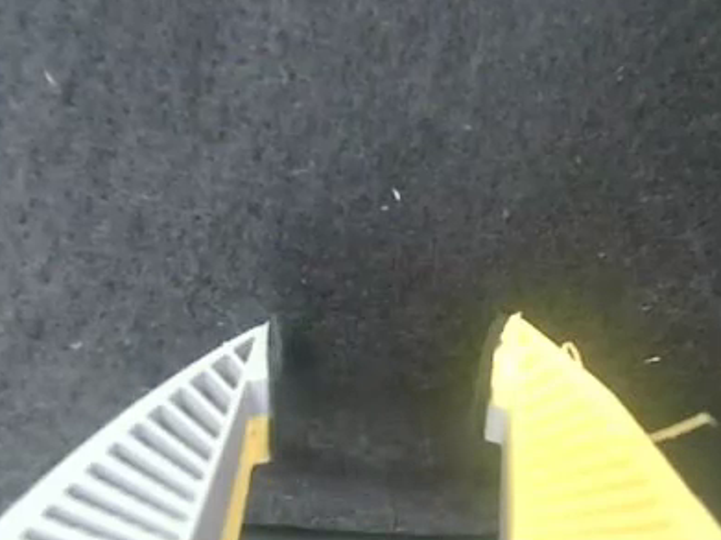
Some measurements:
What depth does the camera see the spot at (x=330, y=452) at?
0.130 m
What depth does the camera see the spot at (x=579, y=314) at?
0.122 m
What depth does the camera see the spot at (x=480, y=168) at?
0.117 m
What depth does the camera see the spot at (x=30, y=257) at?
0.121 m
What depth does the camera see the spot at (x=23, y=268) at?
0.121 m
